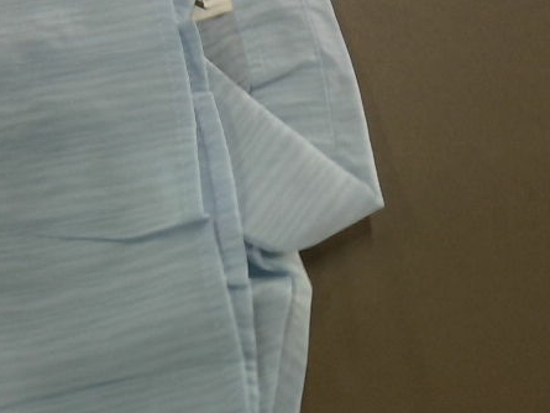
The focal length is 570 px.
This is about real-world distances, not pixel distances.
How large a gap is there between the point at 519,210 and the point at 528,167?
1.9cm

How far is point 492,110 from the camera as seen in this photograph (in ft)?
0.791

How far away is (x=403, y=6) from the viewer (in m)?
0.250

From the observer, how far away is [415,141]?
23.7 centimetres

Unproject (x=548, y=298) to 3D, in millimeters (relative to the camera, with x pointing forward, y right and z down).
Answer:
(224, 105, 35)

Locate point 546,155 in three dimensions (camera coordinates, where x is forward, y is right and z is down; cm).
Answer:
(23.8, 11.0, -2.1)

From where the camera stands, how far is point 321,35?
24.3 cm

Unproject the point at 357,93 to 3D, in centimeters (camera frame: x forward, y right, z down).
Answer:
(23.7, 3.4, -4.6)

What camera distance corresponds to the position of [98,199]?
22.1cm

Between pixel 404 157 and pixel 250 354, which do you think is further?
pixel 404 157

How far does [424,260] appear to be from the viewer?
22.6cm

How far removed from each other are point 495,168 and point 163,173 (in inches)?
5.22

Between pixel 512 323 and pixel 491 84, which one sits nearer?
pixel 512 323

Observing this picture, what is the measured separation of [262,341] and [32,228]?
3.92 inches

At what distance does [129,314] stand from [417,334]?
0.109m

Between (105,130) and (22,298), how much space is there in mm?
73

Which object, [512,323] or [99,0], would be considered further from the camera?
[99,0]

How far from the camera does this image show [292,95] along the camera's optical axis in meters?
0.235

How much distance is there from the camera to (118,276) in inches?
8.41

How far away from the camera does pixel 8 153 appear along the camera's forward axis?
0.737 feet

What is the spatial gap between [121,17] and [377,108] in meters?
0.114
